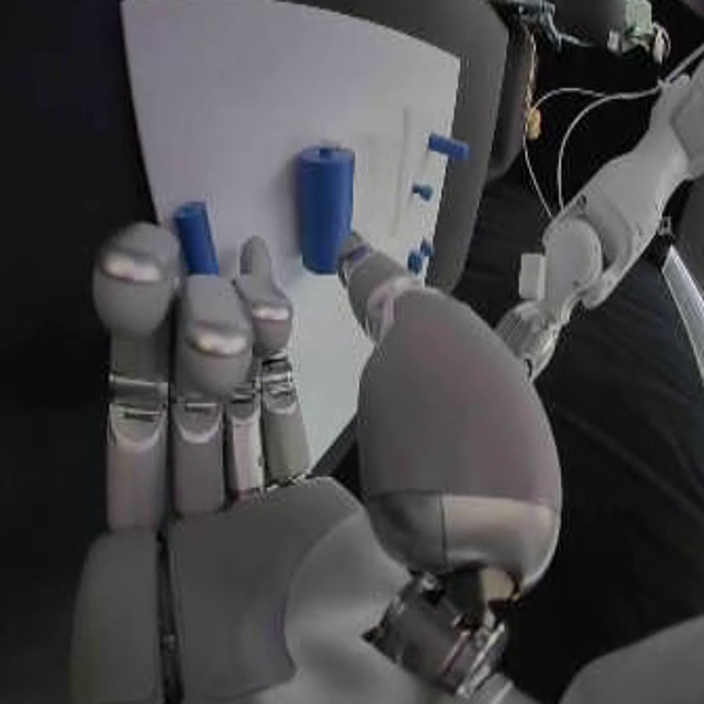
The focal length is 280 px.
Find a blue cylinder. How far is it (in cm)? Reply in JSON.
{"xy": [324, 177], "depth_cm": 14.2}
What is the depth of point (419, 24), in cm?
20.2
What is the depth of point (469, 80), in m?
0.338
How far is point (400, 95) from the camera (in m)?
0.208
